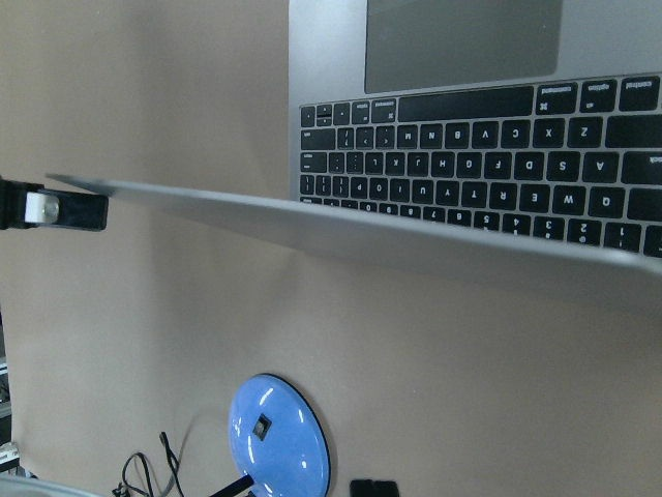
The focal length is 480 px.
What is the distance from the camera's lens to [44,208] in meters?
0.288

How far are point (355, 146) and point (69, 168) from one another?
586mm

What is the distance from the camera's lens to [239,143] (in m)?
0.472

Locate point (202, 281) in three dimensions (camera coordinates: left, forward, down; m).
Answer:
(0.148, 0.546, 0.039)

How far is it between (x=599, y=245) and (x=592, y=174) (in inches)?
1.55

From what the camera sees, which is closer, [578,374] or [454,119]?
[578,374]

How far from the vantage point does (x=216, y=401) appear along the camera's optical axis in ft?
1.822

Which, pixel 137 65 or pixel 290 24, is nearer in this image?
pixel 290 24

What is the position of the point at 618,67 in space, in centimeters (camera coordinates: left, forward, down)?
(-14.8, 24.7, -9.3)

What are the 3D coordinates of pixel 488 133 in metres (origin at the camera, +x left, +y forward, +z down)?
(-0.097, 0.296, -0.071)

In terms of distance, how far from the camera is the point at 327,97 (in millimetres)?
382

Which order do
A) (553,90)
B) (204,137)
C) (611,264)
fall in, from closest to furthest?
1. (611,264)
2. (553,90)
3. (204,137)

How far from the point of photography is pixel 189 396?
594 millimetres

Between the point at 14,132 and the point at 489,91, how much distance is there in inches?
37.47

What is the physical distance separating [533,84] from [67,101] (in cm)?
70.7

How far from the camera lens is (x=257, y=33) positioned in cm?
43.7

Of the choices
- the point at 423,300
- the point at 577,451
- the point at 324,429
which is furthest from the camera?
the point at 324,429

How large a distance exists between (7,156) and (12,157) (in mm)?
31

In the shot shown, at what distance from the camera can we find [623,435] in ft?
0.898

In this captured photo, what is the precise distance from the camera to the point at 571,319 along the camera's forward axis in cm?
28.5

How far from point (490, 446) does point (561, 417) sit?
5.7cm

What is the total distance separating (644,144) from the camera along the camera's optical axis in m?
0.244

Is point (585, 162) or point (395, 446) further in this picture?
point (395, 446)
